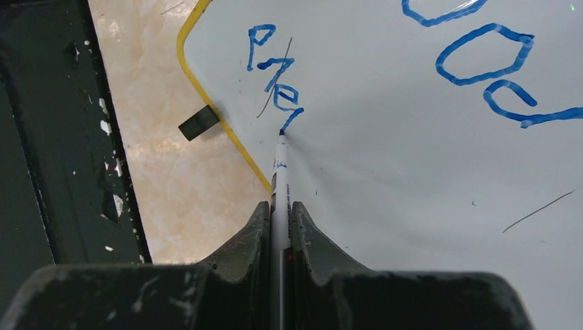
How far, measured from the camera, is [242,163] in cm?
24.1

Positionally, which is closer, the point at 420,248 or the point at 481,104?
the point at 481,104

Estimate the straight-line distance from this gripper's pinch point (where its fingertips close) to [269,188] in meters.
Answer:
0.07

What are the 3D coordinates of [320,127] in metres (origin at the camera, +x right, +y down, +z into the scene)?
(0.016, -0.022, 0.168)

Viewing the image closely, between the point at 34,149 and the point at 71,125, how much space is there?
0.104 ft

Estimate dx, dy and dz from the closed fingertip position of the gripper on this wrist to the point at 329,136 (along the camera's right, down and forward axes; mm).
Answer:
(25, -38, 19)

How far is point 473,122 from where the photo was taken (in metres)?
0.13

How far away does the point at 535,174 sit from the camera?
0.404 ft

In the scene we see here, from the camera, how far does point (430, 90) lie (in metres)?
0.13

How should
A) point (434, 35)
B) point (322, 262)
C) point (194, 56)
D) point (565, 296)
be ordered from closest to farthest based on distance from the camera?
point (322, 262)
point (434, 35)
point (565, 296)
point (194, 56)

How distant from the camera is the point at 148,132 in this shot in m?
0.23

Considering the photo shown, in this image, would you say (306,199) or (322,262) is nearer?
(322,262)

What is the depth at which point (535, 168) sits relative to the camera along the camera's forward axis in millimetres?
122

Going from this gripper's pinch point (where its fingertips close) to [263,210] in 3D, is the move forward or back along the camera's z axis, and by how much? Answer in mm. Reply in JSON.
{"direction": "back", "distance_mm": 29}

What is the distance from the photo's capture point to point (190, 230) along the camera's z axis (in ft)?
0.79

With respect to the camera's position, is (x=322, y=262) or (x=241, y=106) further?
(x=241, y=106)

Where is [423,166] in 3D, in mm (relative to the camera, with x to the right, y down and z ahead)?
(66, 0, 147)

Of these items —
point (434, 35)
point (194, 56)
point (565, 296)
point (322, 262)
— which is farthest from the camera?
point (194, 56)

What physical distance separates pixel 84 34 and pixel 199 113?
0.12m

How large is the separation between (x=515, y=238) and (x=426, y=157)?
0.06 m

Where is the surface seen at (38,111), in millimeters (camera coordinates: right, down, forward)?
(-188, -42, 218)

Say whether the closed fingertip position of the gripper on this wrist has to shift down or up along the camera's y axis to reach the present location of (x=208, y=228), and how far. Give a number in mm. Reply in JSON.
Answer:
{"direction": "down", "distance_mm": 30}

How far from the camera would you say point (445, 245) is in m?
0.16

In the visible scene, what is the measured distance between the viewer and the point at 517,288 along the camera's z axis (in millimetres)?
152

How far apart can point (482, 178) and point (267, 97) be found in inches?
4.72

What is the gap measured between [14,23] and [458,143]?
0.980ft

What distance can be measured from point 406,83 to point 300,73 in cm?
5.4
